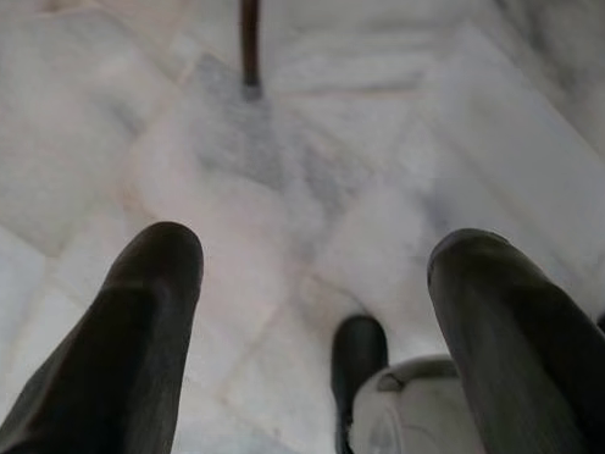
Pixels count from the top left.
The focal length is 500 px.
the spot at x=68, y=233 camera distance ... 628 mm.
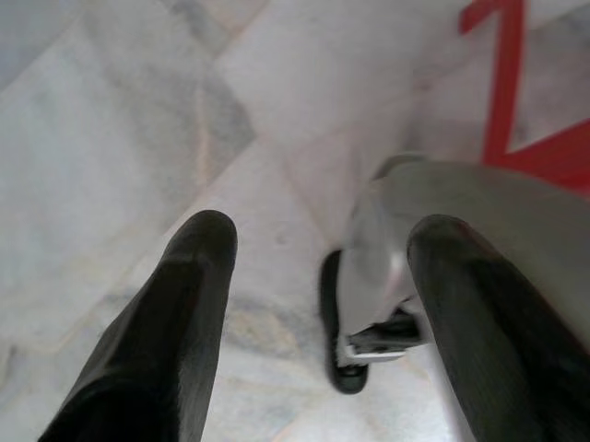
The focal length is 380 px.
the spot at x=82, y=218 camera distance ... 563 mm.
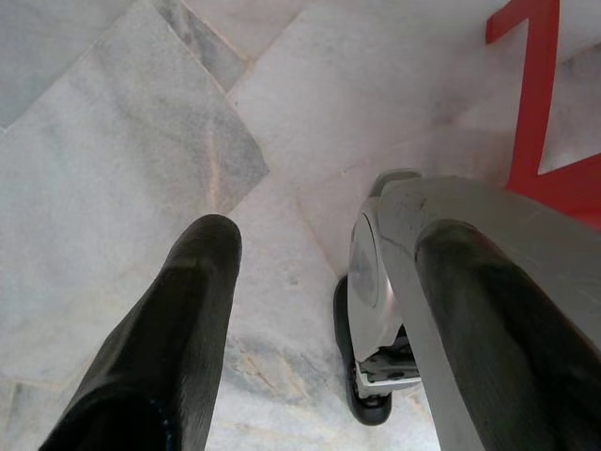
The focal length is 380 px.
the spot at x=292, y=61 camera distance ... 554 mm.
